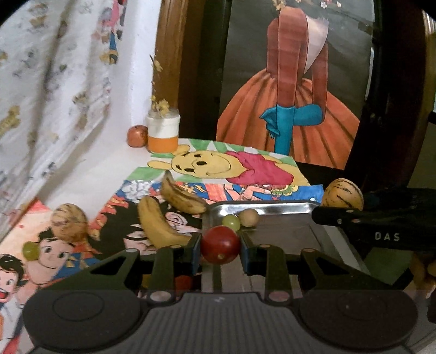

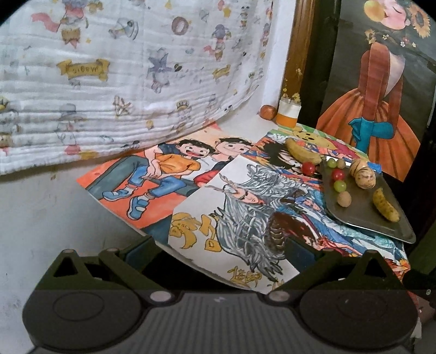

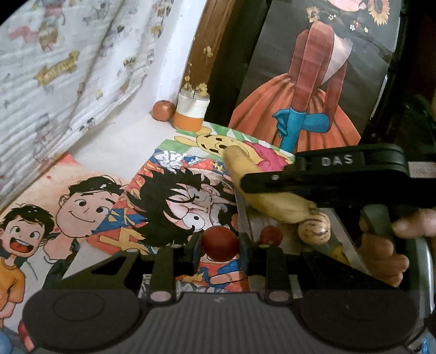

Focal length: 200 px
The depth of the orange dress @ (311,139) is 80.2 cm.
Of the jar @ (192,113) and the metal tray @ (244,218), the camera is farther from the jar.
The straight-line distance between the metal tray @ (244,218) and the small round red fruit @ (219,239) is 13.7 cm.
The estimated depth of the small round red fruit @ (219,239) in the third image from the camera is 14.3 cm.
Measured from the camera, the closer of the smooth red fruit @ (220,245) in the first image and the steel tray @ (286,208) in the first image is the smooth red fruit.
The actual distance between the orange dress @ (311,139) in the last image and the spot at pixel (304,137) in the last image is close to 3.9 cm.
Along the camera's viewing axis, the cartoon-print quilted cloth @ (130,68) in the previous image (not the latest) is 22.4 cm out.
